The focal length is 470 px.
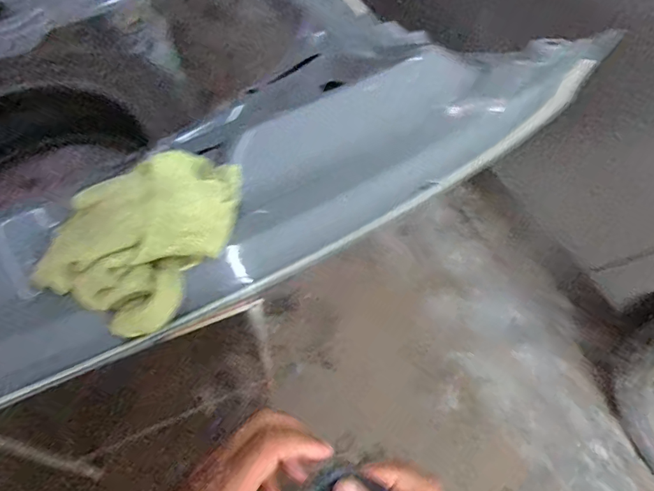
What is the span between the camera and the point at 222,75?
4.057 ft

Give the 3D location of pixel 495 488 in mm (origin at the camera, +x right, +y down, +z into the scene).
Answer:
(537, 775, 1486)

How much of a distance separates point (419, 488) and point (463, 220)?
1.67m

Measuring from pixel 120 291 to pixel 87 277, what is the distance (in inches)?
0.89

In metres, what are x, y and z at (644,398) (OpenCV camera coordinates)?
(0.948, 0.455, 1.391)

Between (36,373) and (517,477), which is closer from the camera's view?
(36,373)

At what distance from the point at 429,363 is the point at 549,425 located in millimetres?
421

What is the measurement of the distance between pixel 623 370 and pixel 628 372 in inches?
0.55

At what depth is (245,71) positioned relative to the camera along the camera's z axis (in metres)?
1.21

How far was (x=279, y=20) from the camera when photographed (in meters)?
1.11

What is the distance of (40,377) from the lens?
292mm

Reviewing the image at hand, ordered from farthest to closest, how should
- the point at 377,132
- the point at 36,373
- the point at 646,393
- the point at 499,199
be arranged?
the point at 499,199
the point at 646,393
the point at 377,132
the point at 36,373

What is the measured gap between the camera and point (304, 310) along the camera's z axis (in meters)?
1.67

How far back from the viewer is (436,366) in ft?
5.37

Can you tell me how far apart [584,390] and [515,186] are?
0.72 m

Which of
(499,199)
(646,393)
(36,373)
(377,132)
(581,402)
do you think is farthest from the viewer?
(499,199)

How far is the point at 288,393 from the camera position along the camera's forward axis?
162.3 centimetres

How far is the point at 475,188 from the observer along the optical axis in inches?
70.80

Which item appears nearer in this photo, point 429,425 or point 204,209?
point 204,209

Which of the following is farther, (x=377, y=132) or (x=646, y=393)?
(x=646, y=393)

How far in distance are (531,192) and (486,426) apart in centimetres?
81.8

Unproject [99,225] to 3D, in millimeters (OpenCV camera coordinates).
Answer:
(-142, -13, 291)

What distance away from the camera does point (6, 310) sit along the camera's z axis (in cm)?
31.2
